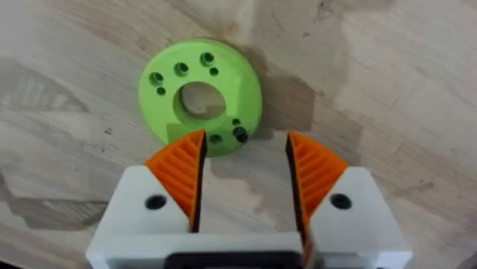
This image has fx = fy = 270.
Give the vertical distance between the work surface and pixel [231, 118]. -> 1.9cm
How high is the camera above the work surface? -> 19.5cm
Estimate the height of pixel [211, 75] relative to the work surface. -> 1.9cm
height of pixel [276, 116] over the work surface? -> 0.0cm
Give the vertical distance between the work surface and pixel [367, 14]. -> 0.0cm
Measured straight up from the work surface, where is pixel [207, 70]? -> 1.9cm
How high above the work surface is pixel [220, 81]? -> 1.9cm
